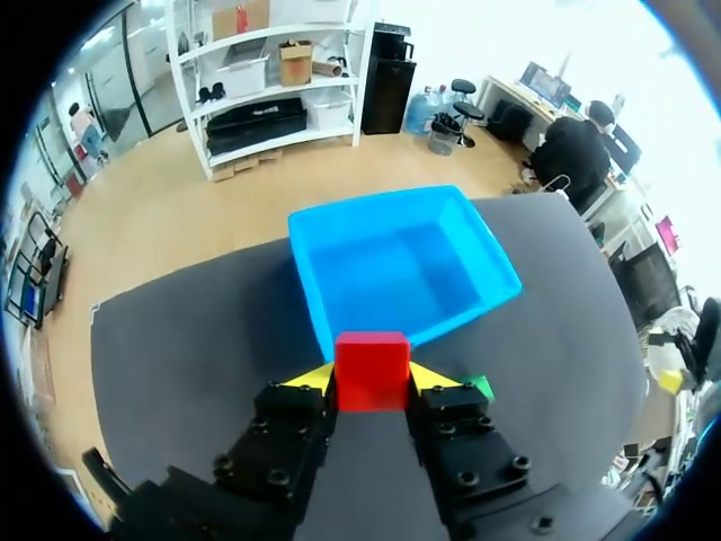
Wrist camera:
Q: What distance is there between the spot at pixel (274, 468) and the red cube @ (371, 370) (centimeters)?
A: 5.9
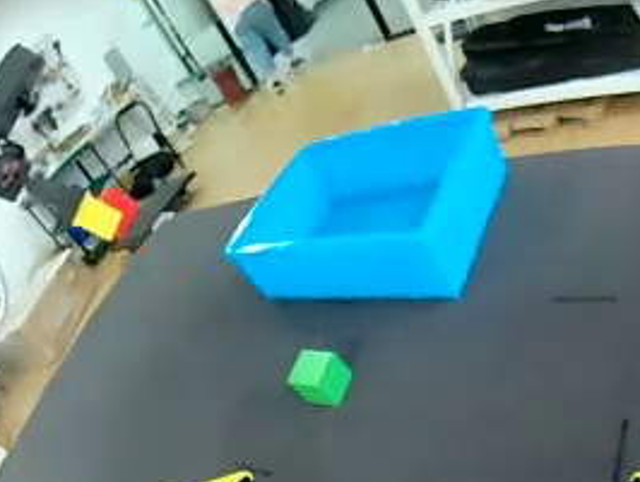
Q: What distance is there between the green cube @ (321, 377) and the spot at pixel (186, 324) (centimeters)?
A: 28.4
